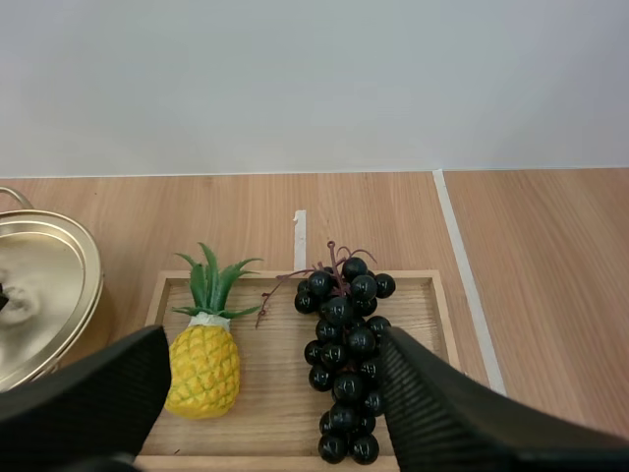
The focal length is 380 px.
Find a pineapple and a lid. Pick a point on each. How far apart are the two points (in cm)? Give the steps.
Pineapple: at (203, 353), depth ≈ 26.9 cm
Lid: at (51, 277), depth ≈ 30.2 cm
Gap in the image plane ≈ 14.1 cm
Depth gap = 30.2 − 26.9 = 3.3 cm
Total distance = √(gap in the image plane² + depth gap²) = √(14.1² + 3.3²) = 14.5 cm
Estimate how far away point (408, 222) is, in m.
0.41
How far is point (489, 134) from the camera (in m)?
0.42
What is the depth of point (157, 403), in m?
0.11
